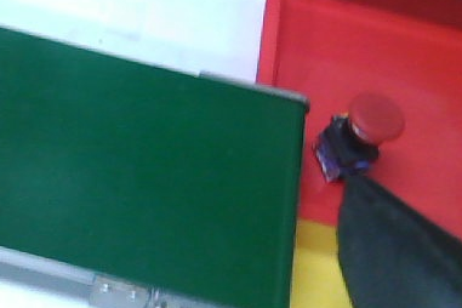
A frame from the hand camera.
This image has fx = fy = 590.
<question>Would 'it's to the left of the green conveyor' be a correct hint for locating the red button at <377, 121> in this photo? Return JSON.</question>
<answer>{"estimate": "no"}</answer>
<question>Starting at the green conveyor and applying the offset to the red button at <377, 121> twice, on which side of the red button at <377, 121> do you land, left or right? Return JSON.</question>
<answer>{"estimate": "right"}</answer>
